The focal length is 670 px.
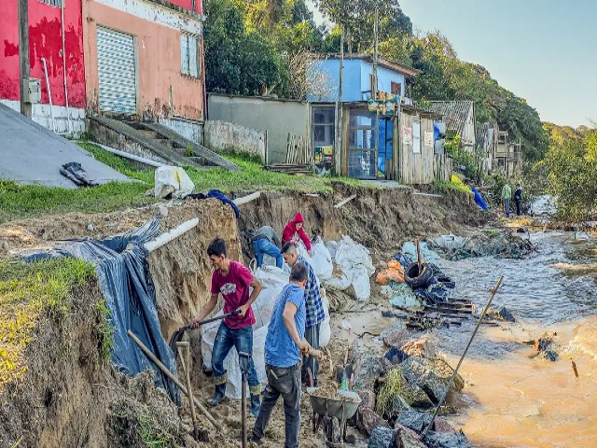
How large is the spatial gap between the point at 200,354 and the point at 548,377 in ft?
18.6

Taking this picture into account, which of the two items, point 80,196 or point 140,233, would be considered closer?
point 140,233

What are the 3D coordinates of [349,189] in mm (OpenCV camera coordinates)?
(1479, -991, 19406)

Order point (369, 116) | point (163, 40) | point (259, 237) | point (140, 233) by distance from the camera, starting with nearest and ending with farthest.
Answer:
point (140, 233) → point (259, 237) → point (163, 40) → point (369, 116)

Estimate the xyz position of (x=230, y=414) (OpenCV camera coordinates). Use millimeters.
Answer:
(-702, 1979, 6918)

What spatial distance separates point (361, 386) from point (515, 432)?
1955 mm

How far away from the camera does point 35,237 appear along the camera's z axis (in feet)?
21.3

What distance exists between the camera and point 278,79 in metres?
28.4

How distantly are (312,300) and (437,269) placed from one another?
10.4 meters

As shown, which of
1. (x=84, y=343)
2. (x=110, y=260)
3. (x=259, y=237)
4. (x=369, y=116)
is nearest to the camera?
(x=84, y=343)

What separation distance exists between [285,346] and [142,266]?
4.94ft

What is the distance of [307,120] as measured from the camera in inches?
919

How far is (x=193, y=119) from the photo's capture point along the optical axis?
22.2 meters

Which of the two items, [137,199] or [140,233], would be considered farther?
[137,199]

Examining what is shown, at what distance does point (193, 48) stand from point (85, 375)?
19.9m

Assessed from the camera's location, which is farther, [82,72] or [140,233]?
[82,72]

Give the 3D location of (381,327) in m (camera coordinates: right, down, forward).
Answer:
(1.54, 1.91, 12.33)

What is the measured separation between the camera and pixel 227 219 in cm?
1001

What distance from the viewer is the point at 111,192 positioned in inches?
425

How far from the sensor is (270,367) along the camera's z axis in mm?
6082

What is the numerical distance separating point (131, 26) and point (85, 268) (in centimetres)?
1593

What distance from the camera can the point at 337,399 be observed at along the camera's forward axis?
246 inches

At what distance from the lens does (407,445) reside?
670 cm
